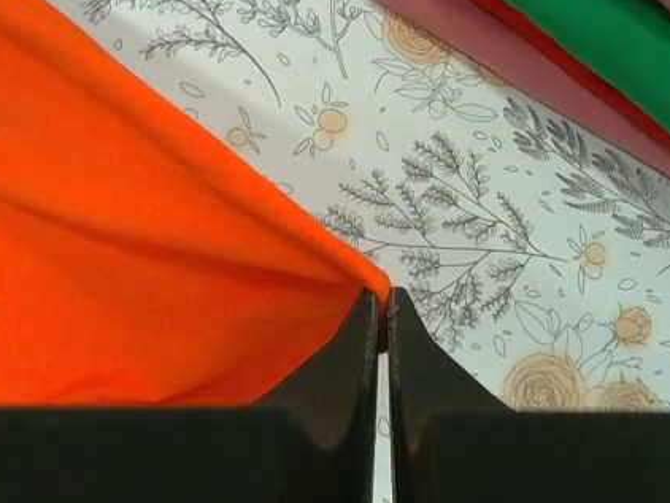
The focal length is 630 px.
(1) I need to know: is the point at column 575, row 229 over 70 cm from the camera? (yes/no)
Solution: No.
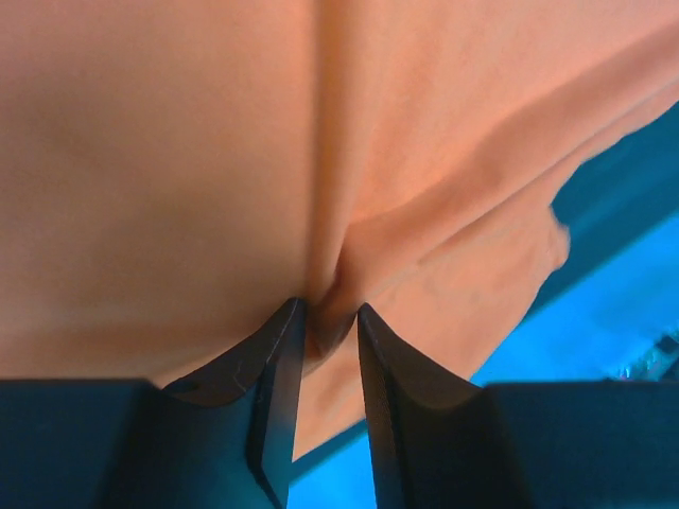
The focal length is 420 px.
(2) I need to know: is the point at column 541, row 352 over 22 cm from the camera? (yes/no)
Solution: Yes.
